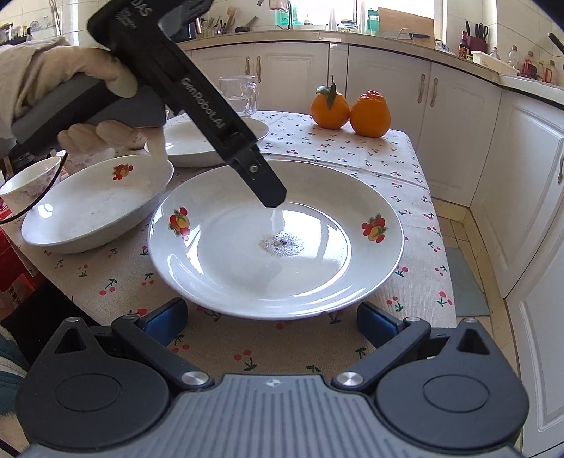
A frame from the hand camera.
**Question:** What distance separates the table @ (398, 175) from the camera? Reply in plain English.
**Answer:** About 12.7 in from the camera.

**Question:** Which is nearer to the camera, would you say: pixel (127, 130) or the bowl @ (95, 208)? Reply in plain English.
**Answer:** Pixel (127, 130).

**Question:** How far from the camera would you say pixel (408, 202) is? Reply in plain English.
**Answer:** Maybe 10.5 in.

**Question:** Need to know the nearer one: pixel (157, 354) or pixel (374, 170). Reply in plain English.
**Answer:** That's pixel (157, 354).

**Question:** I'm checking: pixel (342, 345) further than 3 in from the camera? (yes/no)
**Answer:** yes

